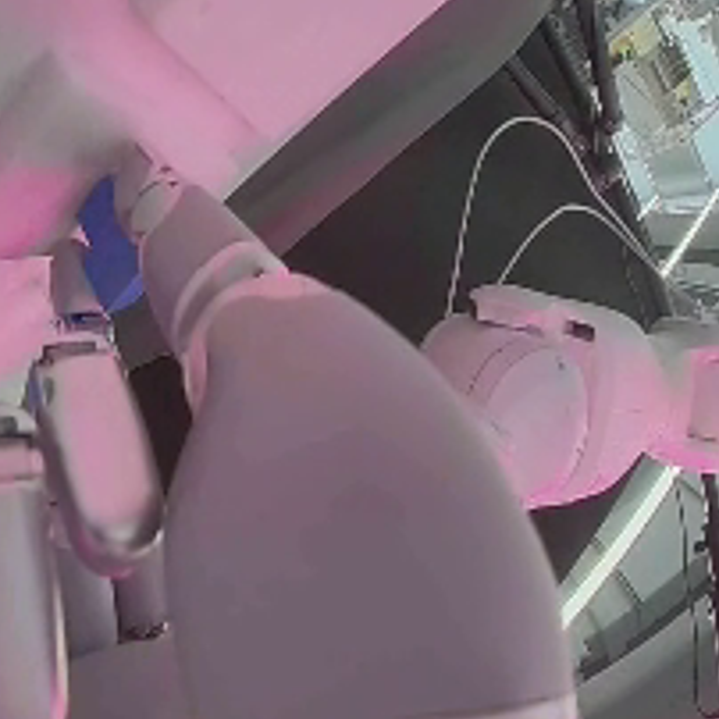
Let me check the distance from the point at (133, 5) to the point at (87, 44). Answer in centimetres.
1.2 centimetres
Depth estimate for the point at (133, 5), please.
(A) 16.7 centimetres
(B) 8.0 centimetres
B
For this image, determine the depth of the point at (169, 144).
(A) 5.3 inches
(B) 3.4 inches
A
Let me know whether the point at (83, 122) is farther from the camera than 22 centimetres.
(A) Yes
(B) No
B
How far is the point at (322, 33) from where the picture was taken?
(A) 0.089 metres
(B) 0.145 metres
B
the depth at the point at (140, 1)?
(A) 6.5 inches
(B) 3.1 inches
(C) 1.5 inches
B
